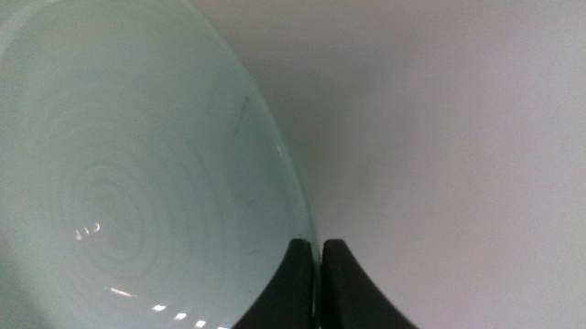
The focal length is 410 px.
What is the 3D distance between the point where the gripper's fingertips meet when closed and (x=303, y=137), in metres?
0.09

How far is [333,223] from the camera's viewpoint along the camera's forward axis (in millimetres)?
197

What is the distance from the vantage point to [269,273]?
0.10 metres

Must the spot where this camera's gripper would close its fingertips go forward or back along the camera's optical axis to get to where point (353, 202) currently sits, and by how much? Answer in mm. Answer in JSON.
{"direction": "forward", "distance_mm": 75}

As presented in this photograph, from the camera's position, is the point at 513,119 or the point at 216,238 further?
the point at 216,238

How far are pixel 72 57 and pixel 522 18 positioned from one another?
0.665ft

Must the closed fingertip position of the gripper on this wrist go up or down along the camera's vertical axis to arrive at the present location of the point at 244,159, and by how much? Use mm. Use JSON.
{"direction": "up", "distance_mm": 34}

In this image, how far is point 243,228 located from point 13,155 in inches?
4.61

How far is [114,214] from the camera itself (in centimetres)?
20.0

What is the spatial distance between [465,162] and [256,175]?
95 mm

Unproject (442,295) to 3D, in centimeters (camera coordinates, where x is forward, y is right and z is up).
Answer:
(19.3, 6.9, -6.1)

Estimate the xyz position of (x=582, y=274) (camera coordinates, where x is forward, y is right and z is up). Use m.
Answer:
(0.184, 0.128, -0.049)

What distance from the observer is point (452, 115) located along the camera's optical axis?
0.600ft

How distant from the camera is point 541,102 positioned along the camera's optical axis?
0.18m

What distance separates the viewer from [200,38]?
0.629ft

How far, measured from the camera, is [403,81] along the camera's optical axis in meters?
0.18

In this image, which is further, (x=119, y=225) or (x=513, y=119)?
(x=119, y=225)

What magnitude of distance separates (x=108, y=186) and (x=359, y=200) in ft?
0.40

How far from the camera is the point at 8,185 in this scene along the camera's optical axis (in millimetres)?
201

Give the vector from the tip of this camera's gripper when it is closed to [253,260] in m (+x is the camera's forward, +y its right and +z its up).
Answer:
(0.083, -0.026, -0.016)

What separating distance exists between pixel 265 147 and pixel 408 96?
6.9 cm

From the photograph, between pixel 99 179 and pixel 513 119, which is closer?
pixel 513 119

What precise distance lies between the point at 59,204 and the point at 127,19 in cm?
9.4

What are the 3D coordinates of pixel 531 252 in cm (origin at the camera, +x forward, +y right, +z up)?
(18.4, 10.6, -4.0)

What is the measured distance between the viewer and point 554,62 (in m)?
0.17
